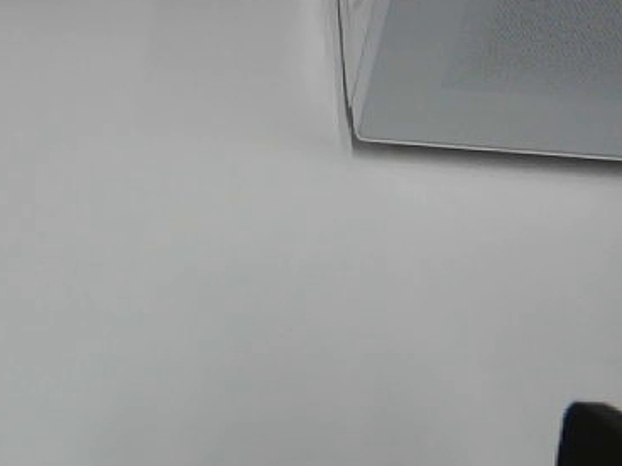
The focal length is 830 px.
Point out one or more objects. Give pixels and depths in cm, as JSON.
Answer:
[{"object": "microwave", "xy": [546, 31], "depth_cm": 46.5}]

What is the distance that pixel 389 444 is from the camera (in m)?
0.393

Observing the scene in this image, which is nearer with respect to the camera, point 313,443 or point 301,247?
point 313,443

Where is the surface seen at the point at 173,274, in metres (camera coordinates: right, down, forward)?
(-0.074, 0.022, 0.443)

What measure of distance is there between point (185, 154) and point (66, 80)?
0.344ft

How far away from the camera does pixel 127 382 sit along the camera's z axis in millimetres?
392

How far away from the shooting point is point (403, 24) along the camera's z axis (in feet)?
1.498

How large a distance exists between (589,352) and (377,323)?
10.8cm

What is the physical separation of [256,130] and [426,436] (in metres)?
0.228

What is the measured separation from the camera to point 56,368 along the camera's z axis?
39.1cm

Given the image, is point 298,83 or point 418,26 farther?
point 298,83

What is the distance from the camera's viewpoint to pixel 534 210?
20.29 inches

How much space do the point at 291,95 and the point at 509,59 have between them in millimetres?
149

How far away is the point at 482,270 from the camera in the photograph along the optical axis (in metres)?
0.475

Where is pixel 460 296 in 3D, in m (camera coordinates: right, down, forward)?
(0.080, 0.034, 0.462)

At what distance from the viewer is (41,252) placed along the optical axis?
44.0 centimetres

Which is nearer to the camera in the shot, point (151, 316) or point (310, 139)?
point (151, 316)

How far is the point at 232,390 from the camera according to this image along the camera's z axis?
398 millimetres
